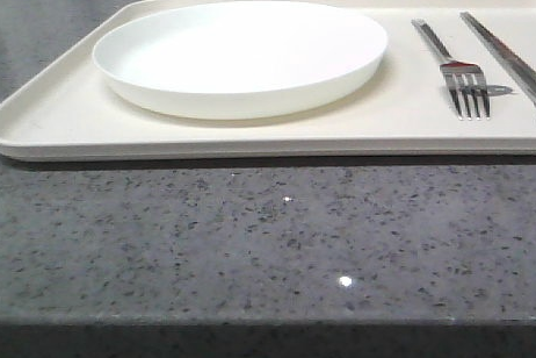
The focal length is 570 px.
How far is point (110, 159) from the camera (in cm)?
26.6
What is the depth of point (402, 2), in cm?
50.1
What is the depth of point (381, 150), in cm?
26.2
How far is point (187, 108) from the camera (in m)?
0.29
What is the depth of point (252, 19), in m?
0.45
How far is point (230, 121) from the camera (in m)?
0.30
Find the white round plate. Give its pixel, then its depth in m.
(140, 59), 0.387 m
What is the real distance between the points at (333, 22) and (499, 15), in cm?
15.7
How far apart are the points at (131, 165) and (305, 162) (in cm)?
8.1
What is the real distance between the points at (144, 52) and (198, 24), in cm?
5.5
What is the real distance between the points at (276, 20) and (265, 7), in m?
0.01
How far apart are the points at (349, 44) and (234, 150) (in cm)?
17.7
